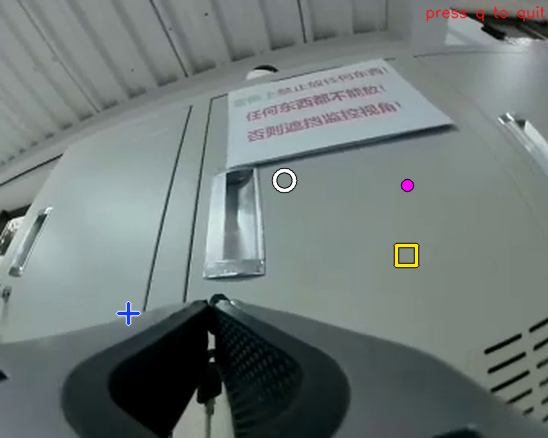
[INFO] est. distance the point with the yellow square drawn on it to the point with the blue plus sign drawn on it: 19 centimetres
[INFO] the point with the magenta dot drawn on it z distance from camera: 17 centimetres
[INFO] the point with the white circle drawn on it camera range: 19 centimetres
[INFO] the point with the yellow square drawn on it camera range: 14 centimetres
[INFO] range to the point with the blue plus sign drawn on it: 14 centimetres
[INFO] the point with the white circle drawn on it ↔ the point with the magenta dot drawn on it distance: 9 centimetres
